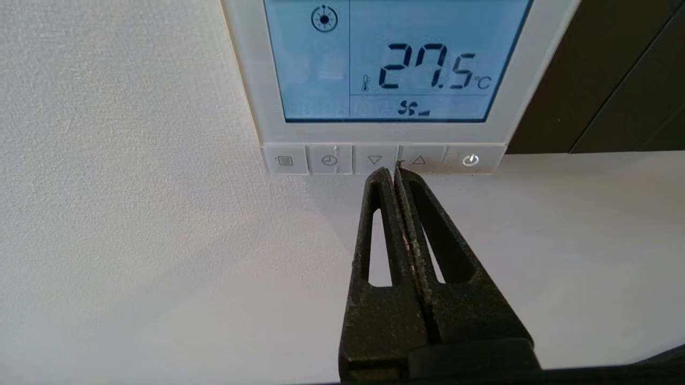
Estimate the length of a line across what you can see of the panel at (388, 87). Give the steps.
Actual size ~ 8.2 cm
Opposite edges: (244, 87), (537, 87)
Size in the image = 537 - 244 = 293 px
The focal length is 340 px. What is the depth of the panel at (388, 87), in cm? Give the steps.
Distance = focal length * actual size / size in the image = 340 * 8.2 / 293 = 9.5 cm
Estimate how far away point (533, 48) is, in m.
0.089
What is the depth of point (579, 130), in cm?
12.4
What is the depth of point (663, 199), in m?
0.184
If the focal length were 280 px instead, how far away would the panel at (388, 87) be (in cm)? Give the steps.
Distance = focal length * actual size / size in the image = 280 * 8.2 / 293 = 7.8 cm
